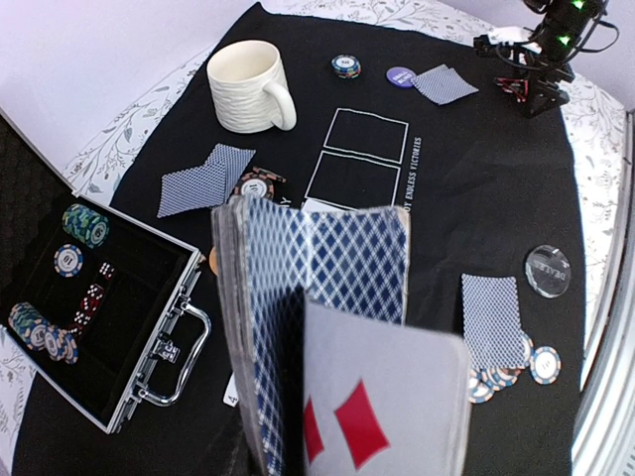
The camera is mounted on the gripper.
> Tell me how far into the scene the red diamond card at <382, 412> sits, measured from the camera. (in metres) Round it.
Its depth is about 0.04m.
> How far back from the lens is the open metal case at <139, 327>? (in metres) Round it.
Depth: 0.30m.
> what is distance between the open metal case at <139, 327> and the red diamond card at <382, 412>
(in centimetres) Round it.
Roughly 33cm.
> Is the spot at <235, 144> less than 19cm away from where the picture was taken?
No
